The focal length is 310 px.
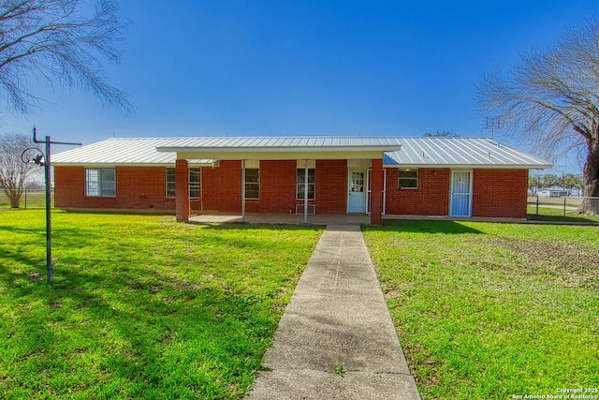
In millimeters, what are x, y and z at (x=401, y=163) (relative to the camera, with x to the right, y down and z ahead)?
(4640, -1653, 14117)

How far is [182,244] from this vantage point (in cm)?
823

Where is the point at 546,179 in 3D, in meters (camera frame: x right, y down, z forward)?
(43.47, -3.63, 54.97)

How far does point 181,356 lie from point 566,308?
486cm

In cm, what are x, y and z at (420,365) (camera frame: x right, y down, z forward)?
(108, 148, 279)

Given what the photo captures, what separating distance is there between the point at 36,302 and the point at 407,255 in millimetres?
6658

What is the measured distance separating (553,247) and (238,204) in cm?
1251

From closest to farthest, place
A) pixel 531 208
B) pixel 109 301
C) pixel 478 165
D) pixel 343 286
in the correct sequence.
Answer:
pixel 109 301 → pixel 343 286 → pixel 478 165 → pixel 531 208

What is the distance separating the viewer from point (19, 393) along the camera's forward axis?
2350 millimetres

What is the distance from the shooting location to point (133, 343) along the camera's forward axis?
122 inches

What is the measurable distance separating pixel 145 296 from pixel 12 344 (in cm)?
148

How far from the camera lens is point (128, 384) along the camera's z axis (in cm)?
246

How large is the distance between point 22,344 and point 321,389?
2.95 meters

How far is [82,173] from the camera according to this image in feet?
55.4

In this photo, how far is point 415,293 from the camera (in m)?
4.63

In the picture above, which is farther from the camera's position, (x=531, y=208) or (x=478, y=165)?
(x=531, y=208)

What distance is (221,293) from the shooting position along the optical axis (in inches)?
178

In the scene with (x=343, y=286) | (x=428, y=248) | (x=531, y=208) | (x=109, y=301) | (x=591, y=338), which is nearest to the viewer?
(x=591, y=338)

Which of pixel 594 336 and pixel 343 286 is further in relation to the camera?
pixel 343 286

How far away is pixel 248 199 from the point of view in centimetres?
1581

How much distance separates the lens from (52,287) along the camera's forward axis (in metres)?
4.66

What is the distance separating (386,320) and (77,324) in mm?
3511

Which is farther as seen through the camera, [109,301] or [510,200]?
[510,200]
